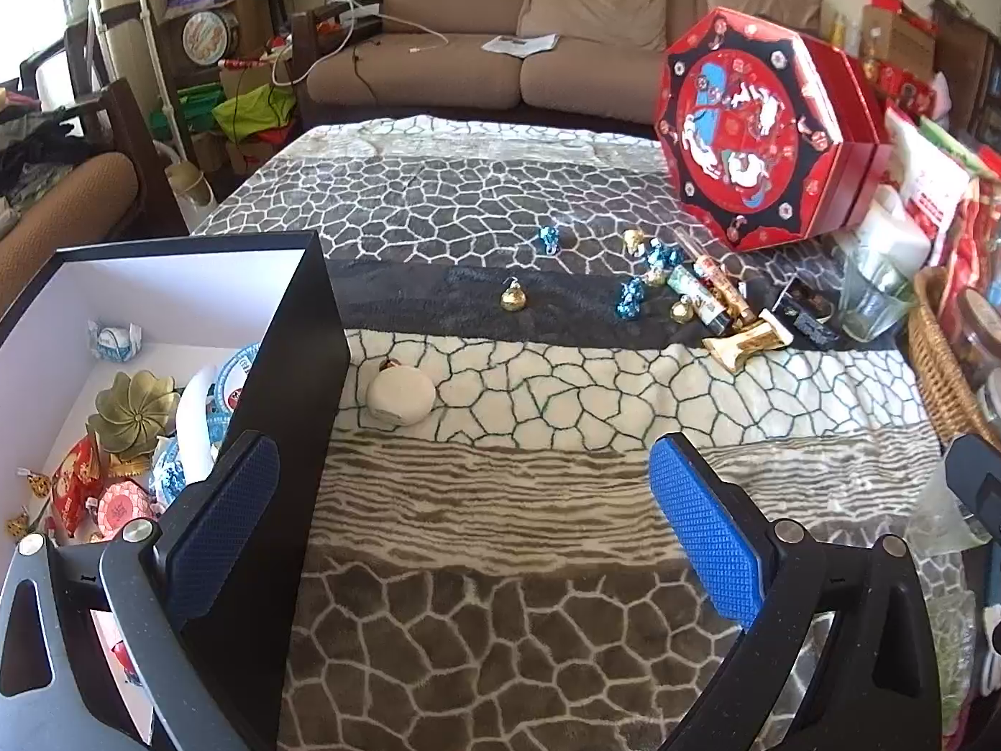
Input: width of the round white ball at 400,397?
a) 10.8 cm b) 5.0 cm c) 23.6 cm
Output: b
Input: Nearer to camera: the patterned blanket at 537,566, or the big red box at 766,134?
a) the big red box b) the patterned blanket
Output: b
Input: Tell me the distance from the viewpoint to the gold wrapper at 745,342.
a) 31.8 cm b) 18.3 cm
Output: a
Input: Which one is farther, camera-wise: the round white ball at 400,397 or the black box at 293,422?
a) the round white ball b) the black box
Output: a
